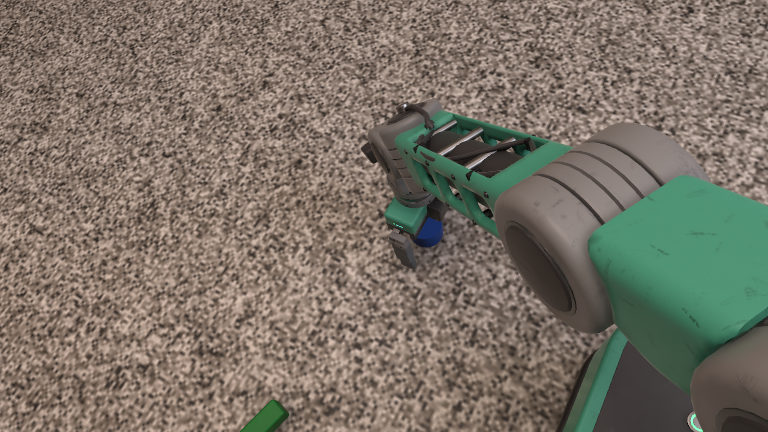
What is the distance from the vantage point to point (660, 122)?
0.940 m

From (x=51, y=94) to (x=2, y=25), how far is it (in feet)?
1.030

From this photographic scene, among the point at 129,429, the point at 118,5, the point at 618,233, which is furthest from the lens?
the point at 118,5

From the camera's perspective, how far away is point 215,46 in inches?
46.81

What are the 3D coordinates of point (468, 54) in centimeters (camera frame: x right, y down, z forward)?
(16.7, -31.9, 107.1)

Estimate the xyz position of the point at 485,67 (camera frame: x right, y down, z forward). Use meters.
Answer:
(0.196, -0.287, 1.051)

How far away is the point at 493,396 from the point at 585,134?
1.570 feet

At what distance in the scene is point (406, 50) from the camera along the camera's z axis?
1.100 metres

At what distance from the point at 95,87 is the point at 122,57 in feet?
0.301

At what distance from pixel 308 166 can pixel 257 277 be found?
0.227 meters

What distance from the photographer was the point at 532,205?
29.4cm

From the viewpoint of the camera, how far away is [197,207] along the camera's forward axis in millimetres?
1009

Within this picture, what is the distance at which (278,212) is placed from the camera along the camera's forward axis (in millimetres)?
977

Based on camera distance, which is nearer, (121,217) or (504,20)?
(121,217)

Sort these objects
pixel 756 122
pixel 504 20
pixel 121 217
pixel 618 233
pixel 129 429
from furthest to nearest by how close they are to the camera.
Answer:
pixel 504 20 > pixel 121 217 > pixel 756 122 > pixel 129 429 > pixel 618 233

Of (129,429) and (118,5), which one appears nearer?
(129,429)

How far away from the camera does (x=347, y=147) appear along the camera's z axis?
1017 millimetres

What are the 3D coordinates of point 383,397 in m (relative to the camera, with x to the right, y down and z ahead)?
(-0.001, 0.270, 0.808)

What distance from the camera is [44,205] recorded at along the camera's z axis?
1066 mm

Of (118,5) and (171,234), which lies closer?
(171,234)

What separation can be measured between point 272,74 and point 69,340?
2.048ft

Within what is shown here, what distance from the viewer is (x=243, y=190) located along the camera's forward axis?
101.0 cm

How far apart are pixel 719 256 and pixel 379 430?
646mm
